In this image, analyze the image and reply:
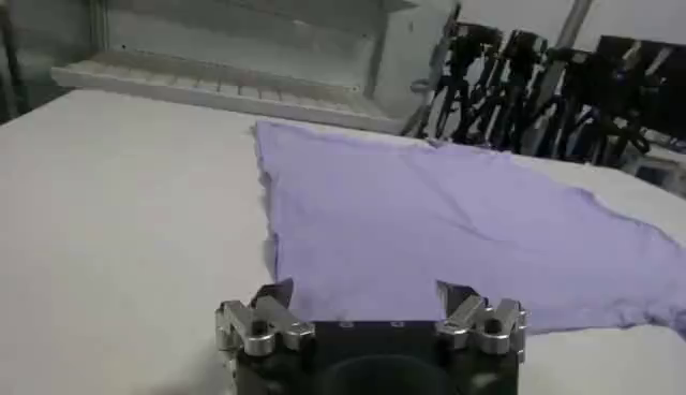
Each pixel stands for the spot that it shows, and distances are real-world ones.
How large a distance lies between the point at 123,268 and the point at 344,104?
100.0 centimetres

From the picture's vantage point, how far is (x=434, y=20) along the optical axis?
101.4 centimetres

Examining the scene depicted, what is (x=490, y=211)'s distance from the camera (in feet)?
1.51

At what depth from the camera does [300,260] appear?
286mm

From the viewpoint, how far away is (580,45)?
72.32 inches

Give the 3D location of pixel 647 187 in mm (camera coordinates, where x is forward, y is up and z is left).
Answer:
(808, 34, -700)

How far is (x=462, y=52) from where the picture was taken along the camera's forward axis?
3.935ft

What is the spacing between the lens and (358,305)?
25.4cm

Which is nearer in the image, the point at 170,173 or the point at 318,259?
the point at 318,259

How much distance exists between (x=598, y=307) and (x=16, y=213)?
485 millimetres

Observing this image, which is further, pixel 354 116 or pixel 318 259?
pixel 354 116

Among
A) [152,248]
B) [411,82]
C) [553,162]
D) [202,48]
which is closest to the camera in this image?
[152,248]

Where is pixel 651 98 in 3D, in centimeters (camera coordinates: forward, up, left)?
(142.0, 41.9, -124.2)

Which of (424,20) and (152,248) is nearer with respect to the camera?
(152,248)

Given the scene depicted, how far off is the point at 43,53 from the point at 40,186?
739 millimetres

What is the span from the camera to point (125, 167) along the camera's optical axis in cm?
35.9

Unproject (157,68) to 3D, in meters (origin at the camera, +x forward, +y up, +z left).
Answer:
(1.046, 0.398, 0.557)

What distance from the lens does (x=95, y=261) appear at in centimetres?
23.8

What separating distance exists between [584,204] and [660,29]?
6.808ft

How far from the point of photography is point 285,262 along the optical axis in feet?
0.92

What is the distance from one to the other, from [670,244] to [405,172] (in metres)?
0.39

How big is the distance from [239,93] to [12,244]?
2.703 feet

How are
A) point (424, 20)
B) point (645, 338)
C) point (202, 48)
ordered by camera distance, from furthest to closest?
point (202, 48), point (424, 20), point (645, 338)
